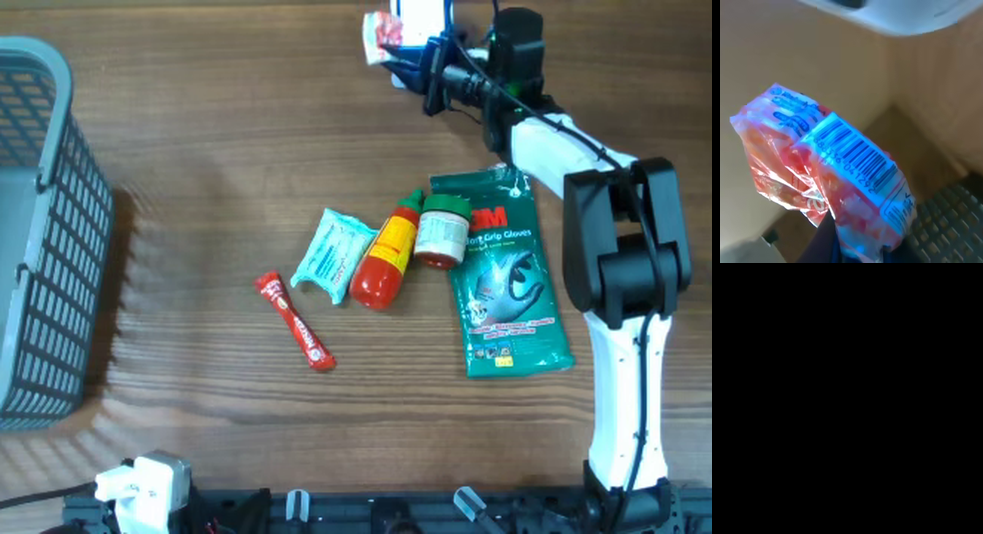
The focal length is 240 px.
Depth reading at pixel 720,110 in inches? Leave out the unit. -> 10.8
Pixel 966,164 vs pixel 807,58: is the first one farther from the camera? -> yes
Which of the two, pixel 936,204 or pixel 805,86, is further from the camera? -> pixel 936,204
What's the depth of pixel 758,220 in this frame in inches? Leave out the unit. -> 32.2
What's the depth to pixel 789,11 in inches? Leave out the unit. -> 8.9
Distance of pixel 789,11 relative to pixel 758,220 in inches? Leave out the unit. -> 30.3
